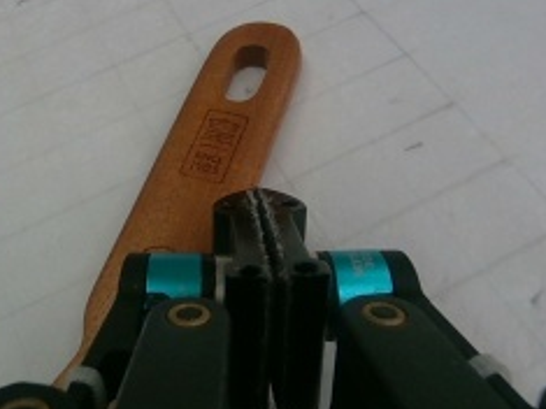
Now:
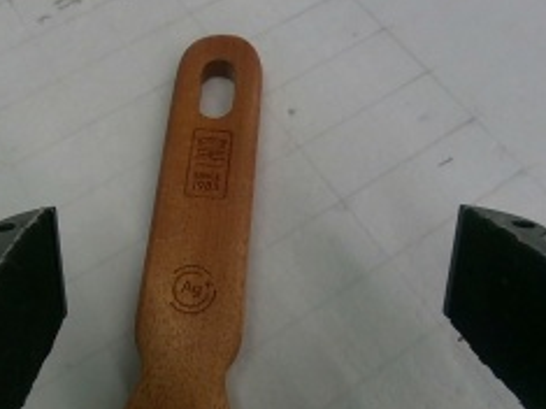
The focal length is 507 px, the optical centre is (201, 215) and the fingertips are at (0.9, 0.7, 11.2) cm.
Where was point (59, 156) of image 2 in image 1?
[7, 125]
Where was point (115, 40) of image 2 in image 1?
[84, 21]
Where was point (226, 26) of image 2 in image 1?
[197, 9]
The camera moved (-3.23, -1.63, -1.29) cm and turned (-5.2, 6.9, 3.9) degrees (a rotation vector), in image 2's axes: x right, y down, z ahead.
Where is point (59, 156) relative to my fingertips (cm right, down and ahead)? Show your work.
In image 1: (7, 125)
Lens distortion: small
With the camera's turn undone = (7, 125) rotated by (5.2, -6.9, -3.9) degrees = (-80, 87)
Disparity in x = -80 - 59 = -139 px
Pixels from centre = -80 - 201 = -281 px
Depth = (focal length * move right - pixels from centre * move ahead) / disparity = (507 * (-3.23) - (-281) * (-1.29)) / (-139) = (-1637.61 - 362.49) / (-139) = -2000.1 / (-139) = 14.4 cm
Right of the camera = (x - centre x) * depth / focal length = (59 - 201) * 14.4 / 507 = -4.0 cm
Down from the camera = (y - centre y) * depth / focal length = (156 - 215) * 14.4 / 507 = -1.7 cm
Offset = (right, down, depth) - fingertips = (-4.0, -1.7, 14.4) - (0.9, 0.7, 11.2) = (-4.9, -2.4, 3.2) cm
Between the fingers? no
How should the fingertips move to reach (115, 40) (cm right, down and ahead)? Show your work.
In image 1: (84, 21)
Lens distortion: small
With the camera's turn undone = (84, 21) rotated by (5.2, -6.9, -3.9) degrees = (-5, -31)
Disparity in x = -5 - 115 = -120 px
Pixels from centre = -5 - 201 = -206 px
Depth = (focal length * move right - pixels from centre * move ahead) / disparity = (507 * (-3.23) - (-206) * (-1.29)) / (-120) = (-1637.61 - 265.74) / (-120) = -1903.35 / (-120) = 15.9 cm
Right of the camera = (x - centre x) * depth / focal length = (115 - 201) * 15.9 / 507 = -2.7 cm
Down from the camera = (y - centre y) * depth / focal length = (40 - 215) * 15.9 / 507 = -5.5 cm
Offset = (right, down, depth) - fingertips = (-2.7, -5.5, 15.9) - (0.9, 0.7, 11.2) = (-3.6, -6.2, 4.7) cm
Between the fingers? no
